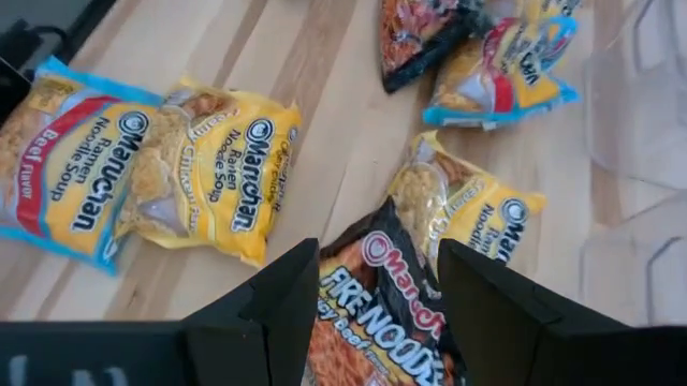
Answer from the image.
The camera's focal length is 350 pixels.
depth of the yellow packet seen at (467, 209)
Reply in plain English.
That's 26.3 cm.

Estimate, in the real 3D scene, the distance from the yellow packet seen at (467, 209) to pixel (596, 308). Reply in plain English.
~13.6 cm

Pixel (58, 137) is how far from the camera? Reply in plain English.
24.1 cm or so.

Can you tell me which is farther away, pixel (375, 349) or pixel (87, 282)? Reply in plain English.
Pixel (87, 282) is more distant.

